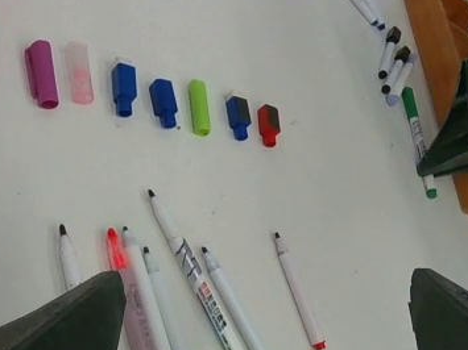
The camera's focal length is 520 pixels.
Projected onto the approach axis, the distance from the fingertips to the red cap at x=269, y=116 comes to 239 mm.
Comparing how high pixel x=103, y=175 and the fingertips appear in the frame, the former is higher.
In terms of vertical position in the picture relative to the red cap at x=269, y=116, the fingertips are further down.
